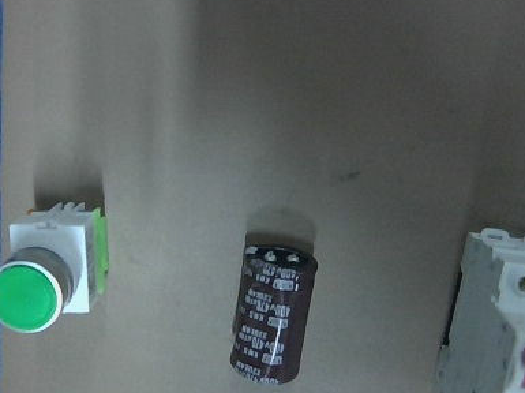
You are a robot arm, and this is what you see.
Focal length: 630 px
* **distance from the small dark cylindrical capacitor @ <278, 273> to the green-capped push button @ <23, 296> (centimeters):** 9.7
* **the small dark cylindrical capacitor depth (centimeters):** 25.1
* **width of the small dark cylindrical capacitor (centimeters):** 2.9
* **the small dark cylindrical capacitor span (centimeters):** 5.8
